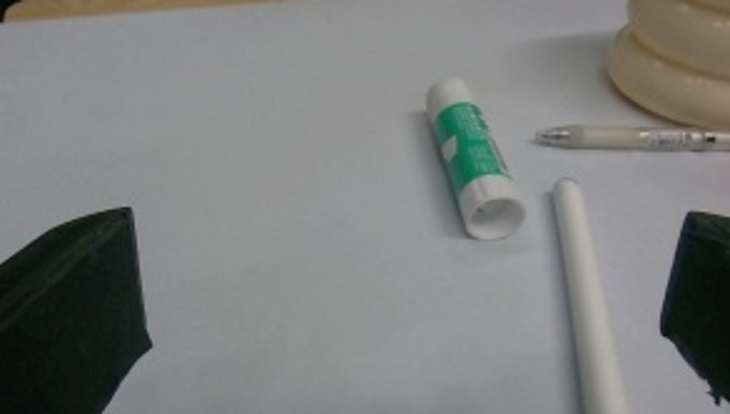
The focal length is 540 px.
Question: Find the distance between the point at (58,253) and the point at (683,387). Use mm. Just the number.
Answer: 200

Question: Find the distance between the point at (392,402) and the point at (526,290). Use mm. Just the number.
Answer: 74

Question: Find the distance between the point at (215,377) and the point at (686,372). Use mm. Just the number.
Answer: 164

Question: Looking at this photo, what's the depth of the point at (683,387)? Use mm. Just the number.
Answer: 188

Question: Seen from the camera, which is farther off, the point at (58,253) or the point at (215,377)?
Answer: point at (215,377)

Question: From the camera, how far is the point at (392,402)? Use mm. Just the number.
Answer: 175

